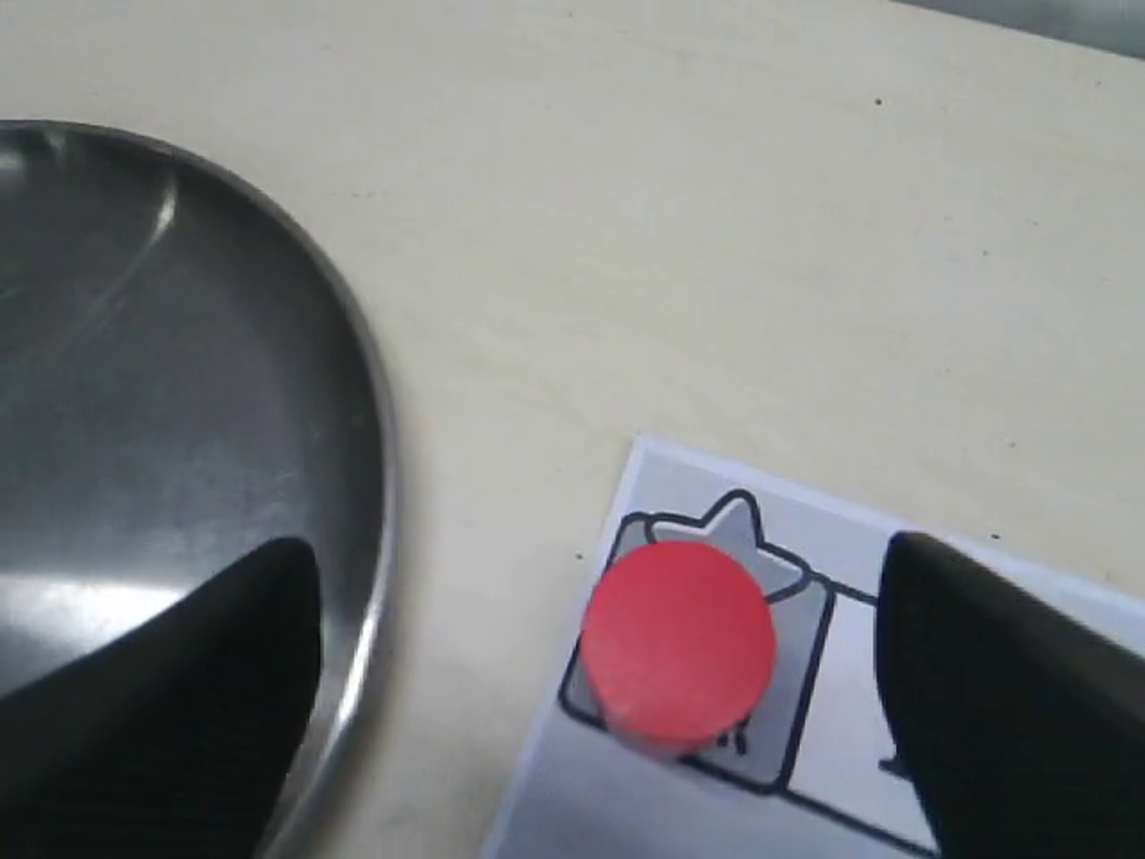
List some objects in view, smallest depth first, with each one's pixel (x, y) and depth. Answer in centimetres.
1. red round cap: [678, 641], 15.5 cm
2. white paper sheet: [813, 772], 19.5 cm
3. dark metal pan: [188, 385], 24.4 cm

